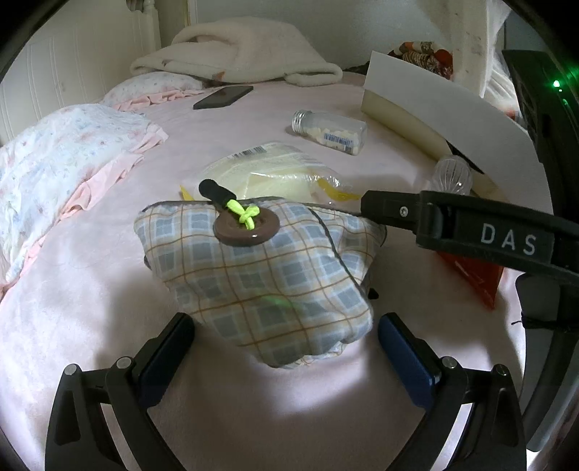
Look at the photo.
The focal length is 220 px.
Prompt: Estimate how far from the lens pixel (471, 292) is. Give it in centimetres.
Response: About 12 cm from the camera.

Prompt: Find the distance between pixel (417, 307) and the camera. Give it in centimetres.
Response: Its depth is about 12 cm.

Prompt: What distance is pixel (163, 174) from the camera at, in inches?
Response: Somewhere near 8 in.

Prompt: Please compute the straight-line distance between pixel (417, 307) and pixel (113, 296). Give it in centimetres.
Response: Estimated: 21 cm.

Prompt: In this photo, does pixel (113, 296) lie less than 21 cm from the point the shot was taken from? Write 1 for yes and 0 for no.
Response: 1

